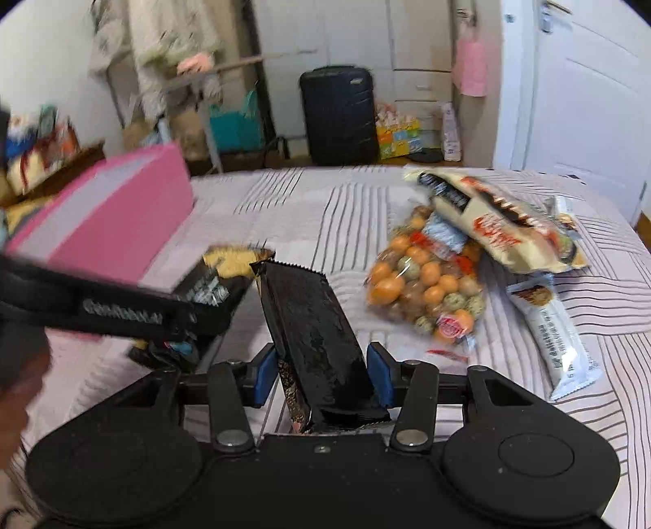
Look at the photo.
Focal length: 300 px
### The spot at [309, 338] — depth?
The depth is 13.7 cm.

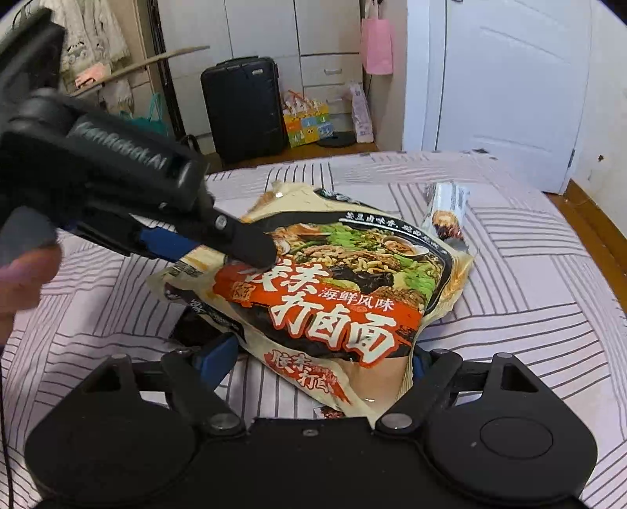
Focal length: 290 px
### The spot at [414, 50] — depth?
The depth is 79.2 cm.

